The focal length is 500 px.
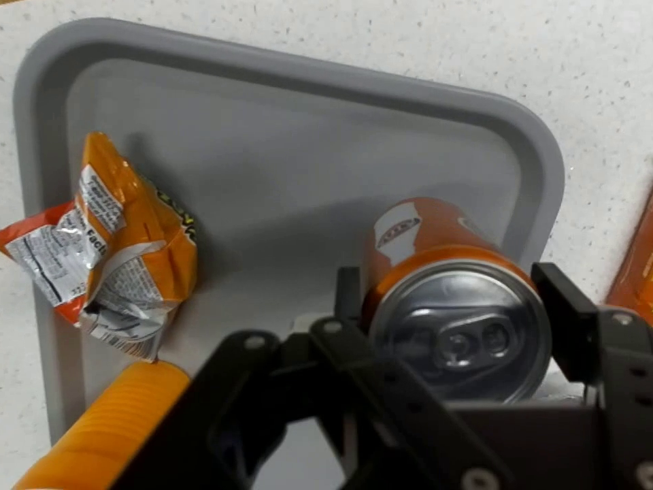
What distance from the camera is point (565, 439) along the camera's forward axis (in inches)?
3.39

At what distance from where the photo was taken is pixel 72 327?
0.355m

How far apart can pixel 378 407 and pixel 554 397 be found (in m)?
0.313

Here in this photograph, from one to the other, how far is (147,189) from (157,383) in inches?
5.61

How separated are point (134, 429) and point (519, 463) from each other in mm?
278

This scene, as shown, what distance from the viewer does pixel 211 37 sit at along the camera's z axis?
0.884 ft

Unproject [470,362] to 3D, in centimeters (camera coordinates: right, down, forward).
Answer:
(4.3, 3.5, 14.6)

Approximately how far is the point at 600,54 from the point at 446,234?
17.2cm

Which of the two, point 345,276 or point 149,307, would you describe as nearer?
point 345,276

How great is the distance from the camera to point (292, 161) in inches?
11.59

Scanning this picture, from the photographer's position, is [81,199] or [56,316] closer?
[81,199]

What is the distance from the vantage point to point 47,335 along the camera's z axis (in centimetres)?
35.7

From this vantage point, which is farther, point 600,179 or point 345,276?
point 600,179

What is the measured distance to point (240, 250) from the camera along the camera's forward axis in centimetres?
32.1

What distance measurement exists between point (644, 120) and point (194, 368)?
32.9 centimetres

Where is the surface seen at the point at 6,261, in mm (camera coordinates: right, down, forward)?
(-208, 11, 338)

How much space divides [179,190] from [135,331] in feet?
0.282

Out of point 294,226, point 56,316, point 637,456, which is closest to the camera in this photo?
point 637,456

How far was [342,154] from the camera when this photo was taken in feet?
0.951

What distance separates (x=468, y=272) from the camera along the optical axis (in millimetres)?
142

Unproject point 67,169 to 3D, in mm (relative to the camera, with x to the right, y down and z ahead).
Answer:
(-154, -45, 308)

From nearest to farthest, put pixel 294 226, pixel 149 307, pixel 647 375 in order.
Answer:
pixel 647 375 < pixel 149 307 < pixel 294 226

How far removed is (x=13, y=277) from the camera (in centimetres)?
34.3
